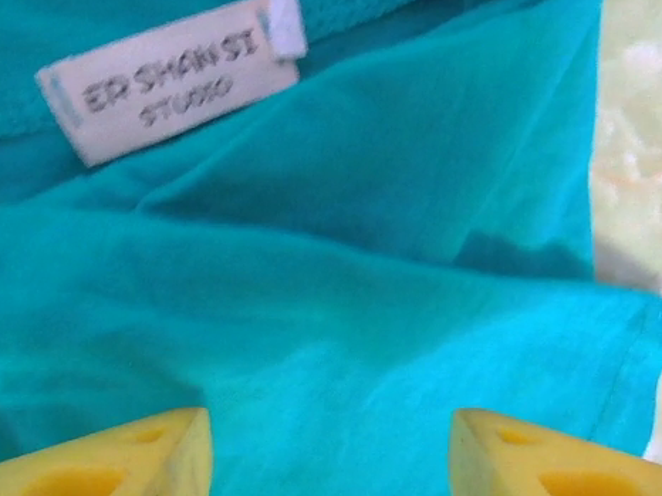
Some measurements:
Q1. The spot at (658, 483) vs the spot at (485, 333), which is nearer the lens?
A1. the spot at (658, 483)

Q2. Distance from camera to the spot at (27, 266): does it exceed 200 mm?
A2. no

Q3. Tell me how far into the scene the spot at (317, 350) sits, measured from the camera. Answer in millimeters.
A3. 114 mm

Q4. Need the farther of the spot at (529, 425) and the spot at (345, 451) from the camera.
A4. the spot at (345, 451)

Q5. Let me check the distance from the spot at (317, 350) to the spot at (27, 266). Answer in millimeters.
A5. 56 mm

